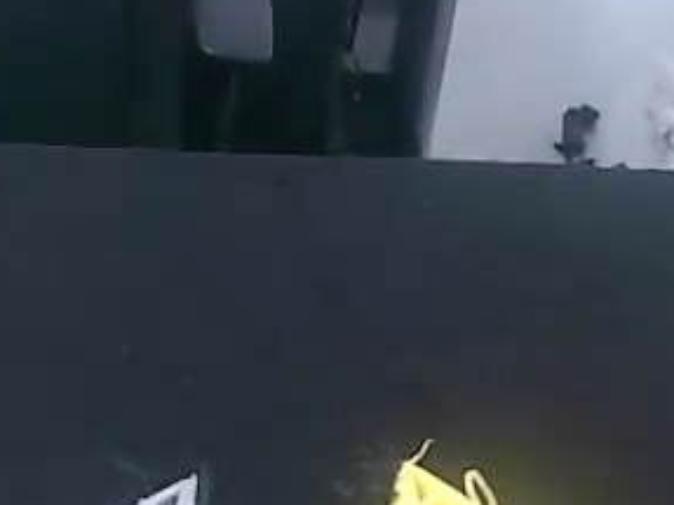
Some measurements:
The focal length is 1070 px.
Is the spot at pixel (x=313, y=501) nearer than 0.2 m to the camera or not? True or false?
False.
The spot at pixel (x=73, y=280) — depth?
Roughly 0.451 m.
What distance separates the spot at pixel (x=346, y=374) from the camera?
Roughly 0.411 m.
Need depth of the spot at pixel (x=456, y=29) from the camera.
Roughly 1.712 m.
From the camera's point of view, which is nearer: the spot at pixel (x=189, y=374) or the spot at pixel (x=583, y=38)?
The spot at pixel (x=189, y=374).
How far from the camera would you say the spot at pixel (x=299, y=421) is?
Roughly 0.387 m.
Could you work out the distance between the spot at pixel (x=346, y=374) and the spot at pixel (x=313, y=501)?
Roughly 0.069 m.
